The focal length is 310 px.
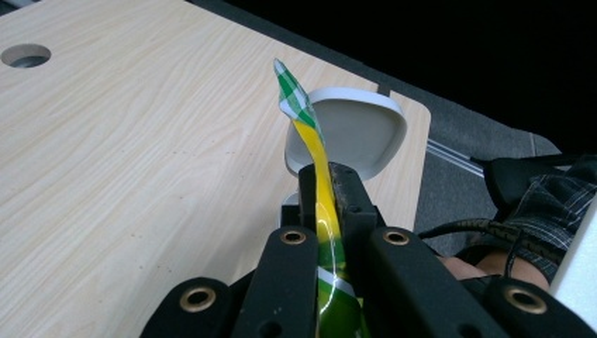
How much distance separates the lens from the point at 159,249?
0.28 metres

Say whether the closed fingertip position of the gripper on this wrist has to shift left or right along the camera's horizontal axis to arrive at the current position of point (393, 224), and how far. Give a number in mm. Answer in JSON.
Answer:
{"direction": "right", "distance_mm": 99}

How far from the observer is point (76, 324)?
23.2 cm

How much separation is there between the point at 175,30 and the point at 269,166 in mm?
288

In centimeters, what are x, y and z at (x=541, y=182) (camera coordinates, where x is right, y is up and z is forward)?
(25.4, -1.4, 31.7)

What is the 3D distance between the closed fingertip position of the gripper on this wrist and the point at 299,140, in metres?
0.09

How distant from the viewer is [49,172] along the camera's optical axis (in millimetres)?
296

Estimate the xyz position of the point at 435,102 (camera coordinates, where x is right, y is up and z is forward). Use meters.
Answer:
(0.721, 0.353, 1.603)

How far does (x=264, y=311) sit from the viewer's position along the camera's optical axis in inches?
2.01

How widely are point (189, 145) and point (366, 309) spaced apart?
1.035 ft

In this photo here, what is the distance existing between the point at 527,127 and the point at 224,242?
1.48 meters

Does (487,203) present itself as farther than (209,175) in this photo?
Yes

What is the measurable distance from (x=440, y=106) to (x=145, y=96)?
1.54m

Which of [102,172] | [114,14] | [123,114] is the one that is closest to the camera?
[102,172]

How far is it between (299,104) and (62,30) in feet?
1.56

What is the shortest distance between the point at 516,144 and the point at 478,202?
53.7 centimetres

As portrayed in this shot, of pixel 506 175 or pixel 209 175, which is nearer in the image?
pixel 209 175

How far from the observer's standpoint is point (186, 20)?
1.613 ft

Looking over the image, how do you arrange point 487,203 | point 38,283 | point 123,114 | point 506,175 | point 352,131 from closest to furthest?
point 352,131 < point 38,283 < point 123,114 < point 506,175 < point 487,203

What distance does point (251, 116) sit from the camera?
15.71 inches

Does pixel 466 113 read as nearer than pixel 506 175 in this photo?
No

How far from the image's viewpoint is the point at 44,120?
329 mm

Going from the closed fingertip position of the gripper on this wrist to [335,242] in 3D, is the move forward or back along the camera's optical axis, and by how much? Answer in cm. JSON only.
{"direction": "back", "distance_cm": 3.1}

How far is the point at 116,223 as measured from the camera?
0.926ft

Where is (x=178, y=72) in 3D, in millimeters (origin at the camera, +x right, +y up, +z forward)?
(-165, 133, 418)

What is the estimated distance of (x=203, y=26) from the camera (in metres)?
0.49

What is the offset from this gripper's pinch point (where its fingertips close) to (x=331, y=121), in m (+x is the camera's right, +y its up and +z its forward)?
(0.011, 0.038, 0.082)
